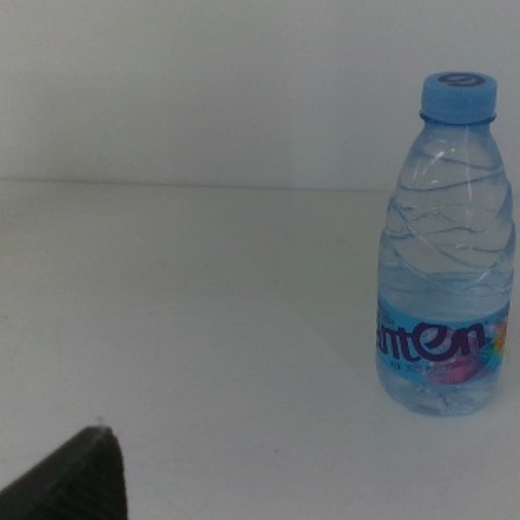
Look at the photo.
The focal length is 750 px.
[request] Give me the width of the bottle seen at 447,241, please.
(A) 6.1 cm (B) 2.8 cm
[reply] (A) 6.1 cm
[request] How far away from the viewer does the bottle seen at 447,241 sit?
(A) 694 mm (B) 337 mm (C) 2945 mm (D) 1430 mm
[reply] (B) 337 mm
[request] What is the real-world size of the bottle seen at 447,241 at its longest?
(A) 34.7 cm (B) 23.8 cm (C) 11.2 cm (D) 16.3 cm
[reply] (D) 16.3 cm
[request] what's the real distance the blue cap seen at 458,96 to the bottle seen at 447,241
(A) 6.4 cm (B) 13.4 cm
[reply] (A) 6.4 cm
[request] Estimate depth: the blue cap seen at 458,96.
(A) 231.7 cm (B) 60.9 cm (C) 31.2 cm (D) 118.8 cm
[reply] (C) 31.2 cm
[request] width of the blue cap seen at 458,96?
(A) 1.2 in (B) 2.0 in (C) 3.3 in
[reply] (A) 1.2 in
